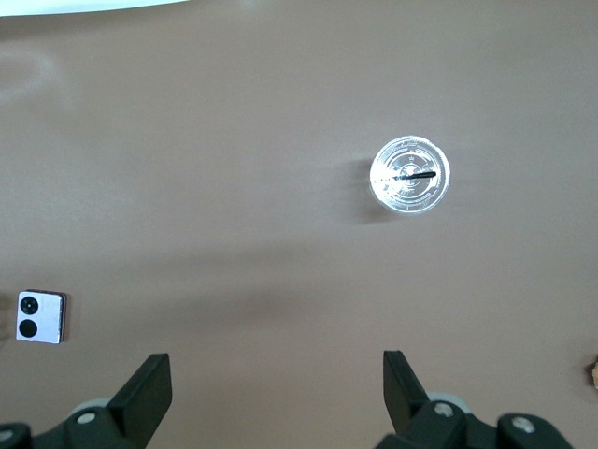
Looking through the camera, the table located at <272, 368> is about 61 centimetres away.
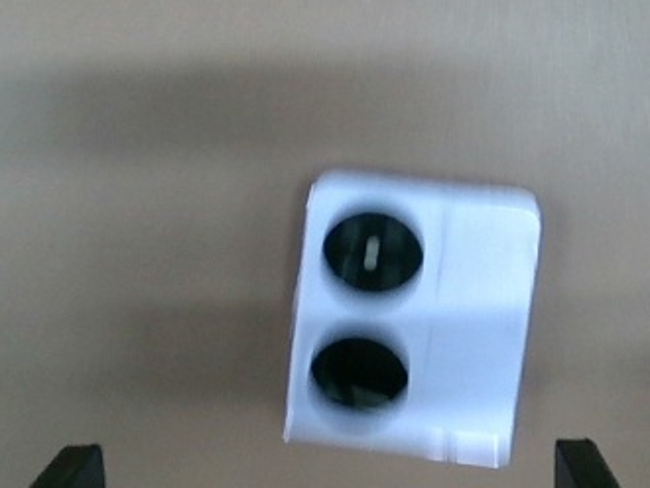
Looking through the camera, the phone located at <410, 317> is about 25 centimetres away.
